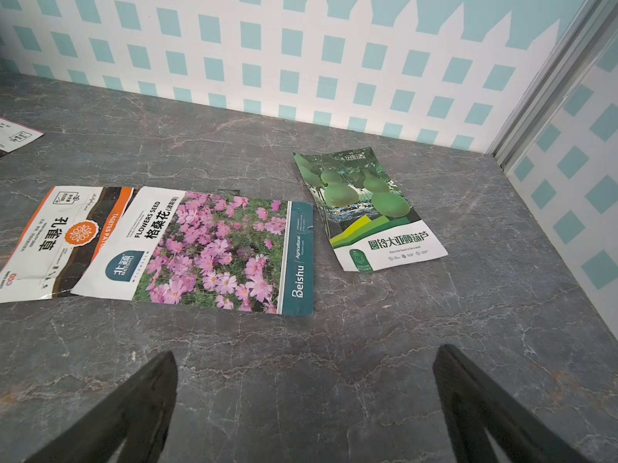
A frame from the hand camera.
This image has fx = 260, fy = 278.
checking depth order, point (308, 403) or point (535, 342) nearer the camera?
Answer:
point (308, 403)
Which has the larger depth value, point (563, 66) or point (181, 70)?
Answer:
point (181, 70)
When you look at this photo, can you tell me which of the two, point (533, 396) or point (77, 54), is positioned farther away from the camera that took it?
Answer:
point (77, 54)
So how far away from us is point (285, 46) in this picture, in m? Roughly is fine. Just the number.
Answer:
0.37
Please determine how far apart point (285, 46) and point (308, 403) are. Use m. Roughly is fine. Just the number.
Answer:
0.41
